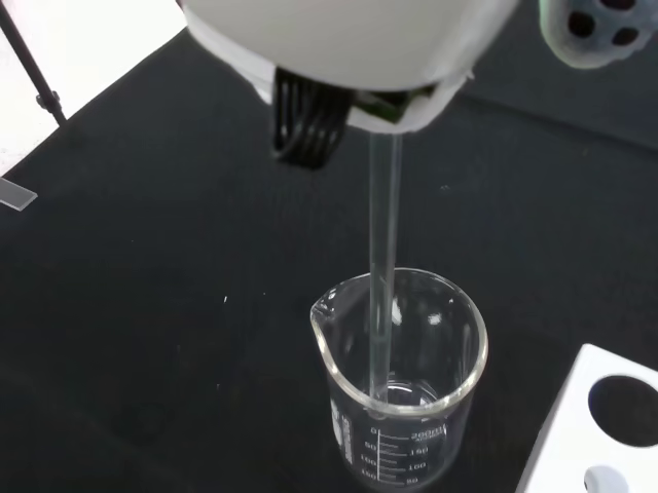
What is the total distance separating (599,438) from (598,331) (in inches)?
5.50

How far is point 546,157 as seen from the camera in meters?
0.454

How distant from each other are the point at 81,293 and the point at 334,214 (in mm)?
171

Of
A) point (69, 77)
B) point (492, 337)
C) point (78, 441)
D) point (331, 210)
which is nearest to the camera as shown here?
point (78, 441)

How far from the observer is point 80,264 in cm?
41.4

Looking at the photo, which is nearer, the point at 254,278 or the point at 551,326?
the point at 551,326

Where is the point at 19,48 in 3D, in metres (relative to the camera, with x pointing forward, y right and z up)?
(0.925, -0.456, 0.291)

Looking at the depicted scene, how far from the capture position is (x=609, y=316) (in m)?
0.366

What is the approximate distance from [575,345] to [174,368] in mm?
227

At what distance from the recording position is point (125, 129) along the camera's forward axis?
500 mm

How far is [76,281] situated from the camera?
0.405 metres

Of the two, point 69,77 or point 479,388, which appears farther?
point 69,77

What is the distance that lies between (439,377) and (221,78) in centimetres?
34.9

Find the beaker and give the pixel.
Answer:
(402, 402)

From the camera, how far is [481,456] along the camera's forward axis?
0.317m

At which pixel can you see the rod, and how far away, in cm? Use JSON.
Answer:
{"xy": [384, 277], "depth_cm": 27.4}

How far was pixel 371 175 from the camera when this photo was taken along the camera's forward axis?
443 mm

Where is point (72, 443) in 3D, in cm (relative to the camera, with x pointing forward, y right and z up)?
(33.4, -13.7, -10.4)

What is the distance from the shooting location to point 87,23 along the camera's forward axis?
5.294 feet
